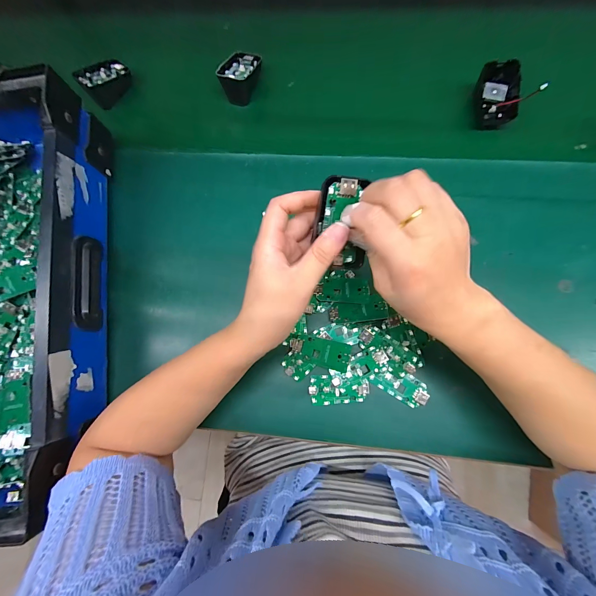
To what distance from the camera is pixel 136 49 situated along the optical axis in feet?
3.634

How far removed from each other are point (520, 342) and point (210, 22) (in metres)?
1.699

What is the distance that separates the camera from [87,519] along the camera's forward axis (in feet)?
0.601

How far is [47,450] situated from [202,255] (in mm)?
239

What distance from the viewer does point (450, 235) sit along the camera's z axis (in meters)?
0.179

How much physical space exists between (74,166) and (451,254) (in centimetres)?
39.6

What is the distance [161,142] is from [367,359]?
1490mm

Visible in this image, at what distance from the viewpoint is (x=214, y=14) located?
1.211 m

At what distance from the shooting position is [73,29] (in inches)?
39.95

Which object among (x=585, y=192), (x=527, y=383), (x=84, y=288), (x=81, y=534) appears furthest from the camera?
(x=585, y=192)

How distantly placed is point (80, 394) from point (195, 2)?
160.6 cm

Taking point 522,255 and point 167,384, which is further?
point 522,255

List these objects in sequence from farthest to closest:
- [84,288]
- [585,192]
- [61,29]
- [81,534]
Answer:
[61,29] > [585,192] > [84,288] > [81,534]

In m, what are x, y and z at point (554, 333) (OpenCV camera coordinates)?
(0.287, 0.040, 0.311)

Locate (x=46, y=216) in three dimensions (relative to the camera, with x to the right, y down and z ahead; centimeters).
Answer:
(-25.0, -8.1, 27.6)

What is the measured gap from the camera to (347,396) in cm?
30.4

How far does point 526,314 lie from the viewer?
0.320 metres

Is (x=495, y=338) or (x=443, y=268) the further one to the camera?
(x=495, y=338)

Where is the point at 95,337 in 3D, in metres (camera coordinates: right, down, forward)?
(-0.228, 0.044, 0.313)

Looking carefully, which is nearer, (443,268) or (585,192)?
(443,268)

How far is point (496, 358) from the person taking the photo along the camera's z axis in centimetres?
20.5

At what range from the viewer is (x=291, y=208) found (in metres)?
0.220

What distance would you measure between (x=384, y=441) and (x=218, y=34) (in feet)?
5.625
